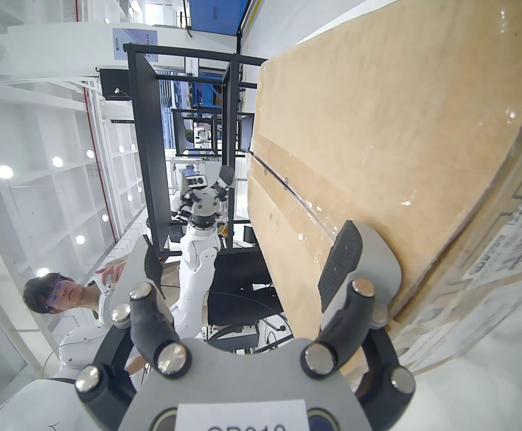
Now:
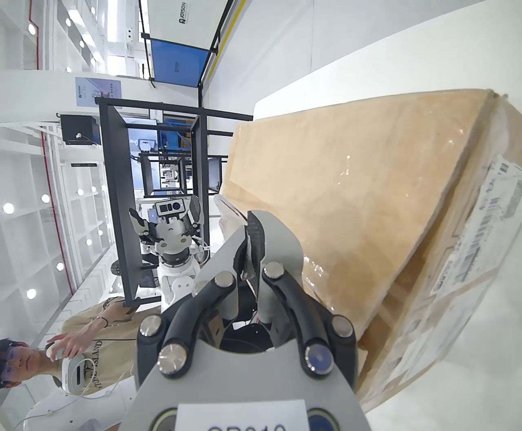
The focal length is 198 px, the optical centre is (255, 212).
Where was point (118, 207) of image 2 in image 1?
[147, 165]
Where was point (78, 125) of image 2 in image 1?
[116, 80]
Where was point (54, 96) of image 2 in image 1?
[93, 50]
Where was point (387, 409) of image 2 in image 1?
hidden
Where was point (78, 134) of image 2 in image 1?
[116, 90]
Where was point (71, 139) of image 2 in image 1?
[110, 94]
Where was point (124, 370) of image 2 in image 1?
hidden
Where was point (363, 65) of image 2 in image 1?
out of view
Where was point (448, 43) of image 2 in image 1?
out of view
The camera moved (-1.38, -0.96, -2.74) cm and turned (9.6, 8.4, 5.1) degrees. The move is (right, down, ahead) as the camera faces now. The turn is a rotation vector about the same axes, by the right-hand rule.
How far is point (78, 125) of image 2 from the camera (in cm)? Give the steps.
Match in image 1: (116, 80)
Lens distortion: too large to triangulate
Estimated depth ≈ 224.4 cm
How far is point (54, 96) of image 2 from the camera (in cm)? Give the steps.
Match in image 1: (93, 50)
Lens distortion: too large to triangulate
Estimated depth ≈ 213.1 cm
